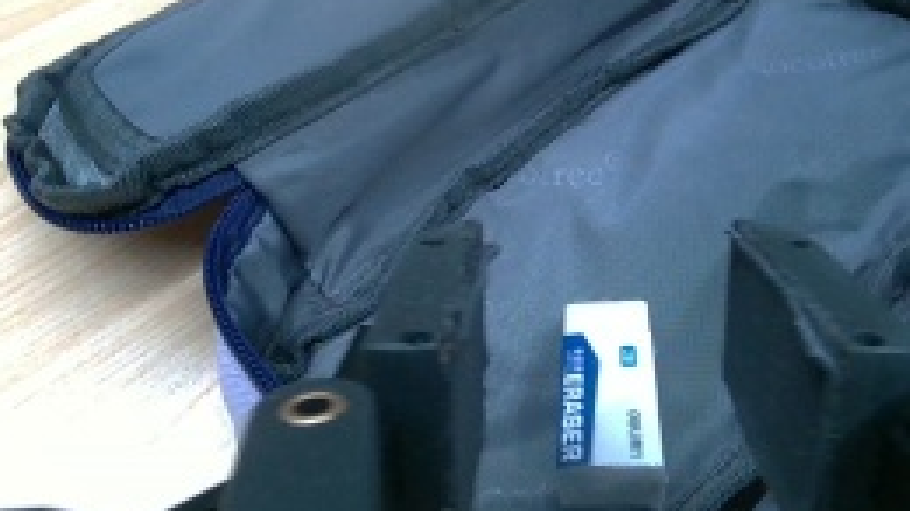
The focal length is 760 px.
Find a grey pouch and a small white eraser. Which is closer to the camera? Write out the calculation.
Grey pouch: pixel (649, 40), depth: about 22.1 cm
Small white eraser: pixel (610, 463), depth: about 13.2 cm
Compare the depths: 13.2 < 22.1
Closer: small white eraser
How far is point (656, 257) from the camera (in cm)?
18.3
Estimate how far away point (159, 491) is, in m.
0.16
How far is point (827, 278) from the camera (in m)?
0.09
